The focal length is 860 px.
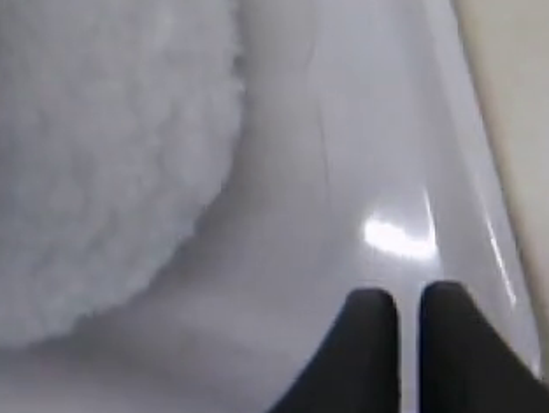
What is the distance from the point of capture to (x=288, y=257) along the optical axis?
9.01 inches

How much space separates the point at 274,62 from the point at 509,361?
15.7cm

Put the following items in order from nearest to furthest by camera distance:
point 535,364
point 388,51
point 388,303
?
point 388,303
point 535,364
point 388,51

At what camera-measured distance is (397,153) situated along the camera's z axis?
0.22m

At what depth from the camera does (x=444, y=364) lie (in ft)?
0.30

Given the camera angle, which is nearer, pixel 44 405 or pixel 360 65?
pixel 360 65

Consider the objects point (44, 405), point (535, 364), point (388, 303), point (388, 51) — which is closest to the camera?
point (388, 303)

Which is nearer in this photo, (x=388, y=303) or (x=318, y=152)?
(x=388, y=303)

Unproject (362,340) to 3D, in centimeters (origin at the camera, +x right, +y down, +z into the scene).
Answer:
(1.0, 1.5, 9.8)

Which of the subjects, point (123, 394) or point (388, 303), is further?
point (123, 394)

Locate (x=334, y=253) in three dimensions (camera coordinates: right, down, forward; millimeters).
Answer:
(15, 12, 224)

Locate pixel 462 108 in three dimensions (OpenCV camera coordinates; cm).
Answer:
(4.7, -2.4, 21.2)

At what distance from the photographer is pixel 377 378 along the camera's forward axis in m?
0.09

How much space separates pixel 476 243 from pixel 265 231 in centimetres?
5.7

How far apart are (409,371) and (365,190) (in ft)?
0.15

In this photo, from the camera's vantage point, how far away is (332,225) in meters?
0.23

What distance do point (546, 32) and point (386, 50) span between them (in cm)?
4.1

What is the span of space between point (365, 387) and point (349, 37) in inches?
6.02

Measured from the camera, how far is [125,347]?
0.25 m

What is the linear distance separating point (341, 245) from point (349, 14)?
0.201 ft

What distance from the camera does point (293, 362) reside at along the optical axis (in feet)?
0.74

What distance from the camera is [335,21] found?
0.753 feet

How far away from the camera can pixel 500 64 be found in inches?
8.25
